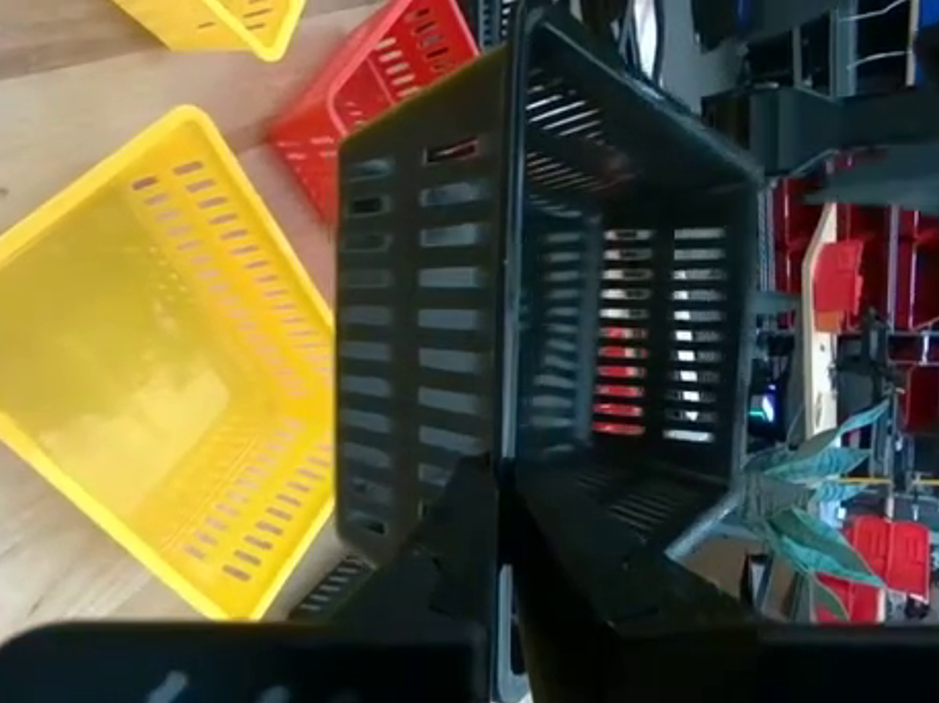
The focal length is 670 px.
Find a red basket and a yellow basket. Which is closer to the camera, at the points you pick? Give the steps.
Red basket: at (413, 42), depth ≈ 33.5 cm
Yellow basket: at (126, 335), depth ≈ 25.0 cm
Compare the depths: 25.0 < 33.5
Closer: yellow basket
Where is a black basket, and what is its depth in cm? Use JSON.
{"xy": [548, 222], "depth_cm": 21.2}
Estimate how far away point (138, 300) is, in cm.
25.4
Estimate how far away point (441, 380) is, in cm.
12.7
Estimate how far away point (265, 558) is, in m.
0.252
